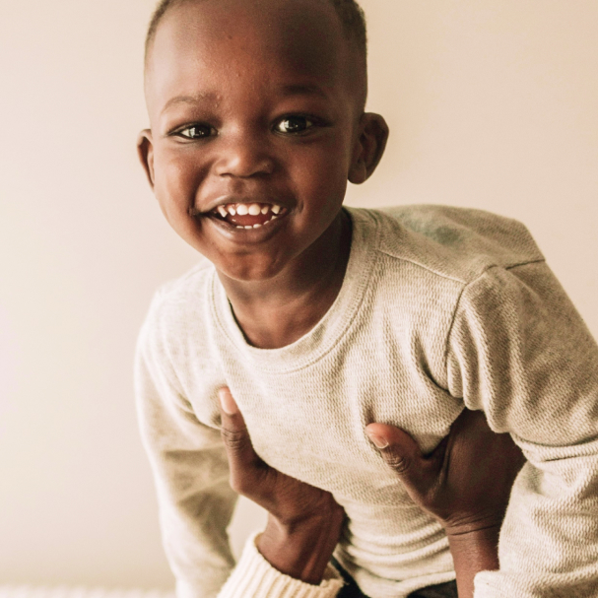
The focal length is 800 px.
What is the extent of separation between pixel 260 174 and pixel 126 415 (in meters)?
0.83

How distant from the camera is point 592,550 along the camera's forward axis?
66 cm

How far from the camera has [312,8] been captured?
0.57 meters

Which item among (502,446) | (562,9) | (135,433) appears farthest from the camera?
(135,433)

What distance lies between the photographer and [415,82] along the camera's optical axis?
1040 millimetres

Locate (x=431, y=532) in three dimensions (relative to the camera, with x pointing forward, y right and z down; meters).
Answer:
(0.81, 0.13, 0.24)

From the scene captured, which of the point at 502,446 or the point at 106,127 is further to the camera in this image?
the point at 106,127

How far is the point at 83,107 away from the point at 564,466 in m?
0.78

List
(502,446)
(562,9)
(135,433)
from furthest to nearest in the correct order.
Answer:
(135,433), (562,9), (502,446)

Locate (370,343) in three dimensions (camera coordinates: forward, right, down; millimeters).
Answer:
(667, 60, 37)

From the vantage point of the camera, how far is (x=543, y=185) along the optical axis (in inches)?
42.2

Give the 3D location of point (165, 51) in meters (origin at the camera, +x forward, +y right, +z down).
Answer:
(0.58, -0.10, -0.18)

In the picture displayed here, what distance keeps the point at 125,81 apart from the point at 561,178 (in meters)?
0.60

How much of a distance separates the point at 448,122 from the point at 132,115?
426mm

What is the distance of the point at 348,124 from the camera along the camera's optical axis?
602mm

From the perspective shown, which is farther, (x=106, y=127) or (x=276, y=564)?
(x=106, y=127)

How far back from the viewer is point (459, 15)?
100 centimetres

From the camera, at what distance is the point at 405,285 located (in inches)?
25.6

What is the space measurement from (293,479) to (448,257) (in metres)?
0.31

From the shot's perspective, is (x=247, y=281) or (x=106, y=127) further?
(x=106, y=127)

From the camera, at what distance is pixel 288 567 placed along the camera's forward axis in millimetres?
849

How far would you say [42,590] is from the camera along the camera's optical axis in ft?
4.39

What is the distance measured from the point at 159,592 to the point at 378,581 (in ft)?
1.88
